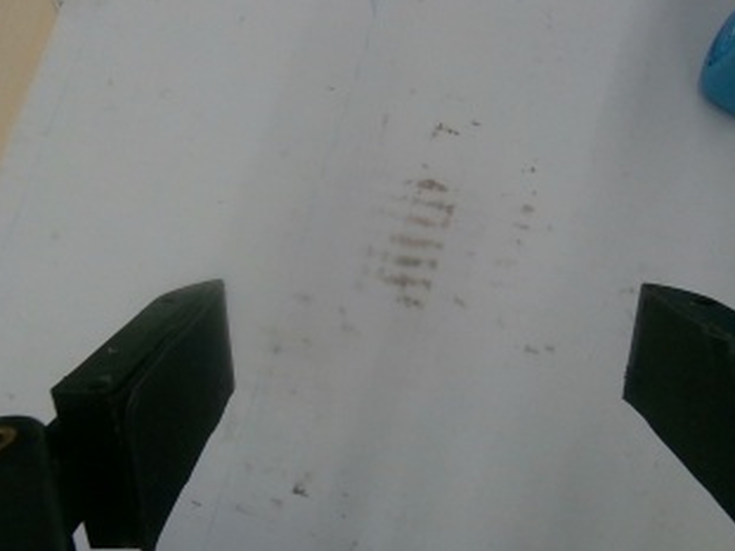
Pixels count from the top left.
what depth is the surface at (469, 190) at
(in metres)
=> approx. 0.284 m
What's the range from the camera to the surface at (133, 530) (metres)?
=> approx. 0.070 m
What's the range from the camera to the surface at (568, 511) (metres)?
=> approx. 0.254 m
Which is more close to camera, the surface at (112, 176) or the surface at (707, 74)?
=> the surface at (707, 74)
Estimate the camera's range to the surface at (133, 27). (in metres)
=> approx. 0.327 m
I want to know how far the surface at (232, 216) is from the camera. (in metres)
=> approx. 0.300 m
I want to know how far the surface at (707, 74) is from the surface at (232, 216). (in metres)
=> approx. 0.270 m
